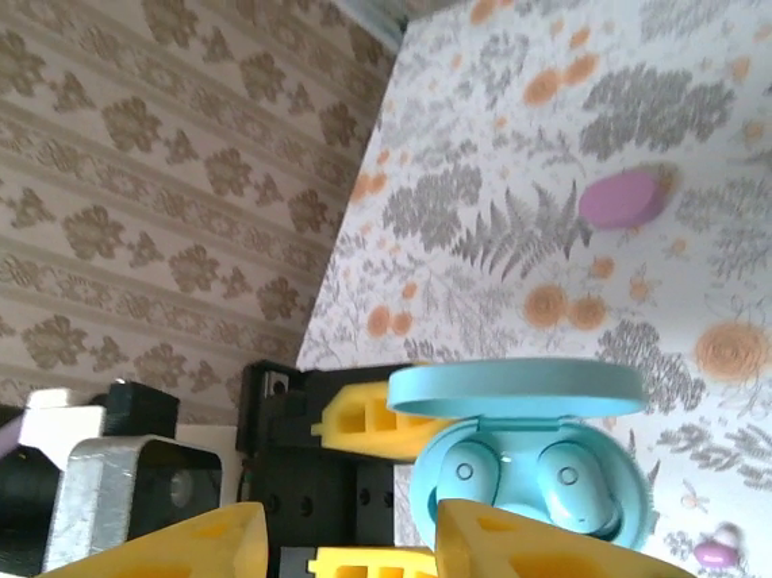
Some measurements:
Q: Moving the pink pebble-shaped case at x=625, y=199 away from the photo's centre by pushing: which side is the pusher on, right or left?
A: left
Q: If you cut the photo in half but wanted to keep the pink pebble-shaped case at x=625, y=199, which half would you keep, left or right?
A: right
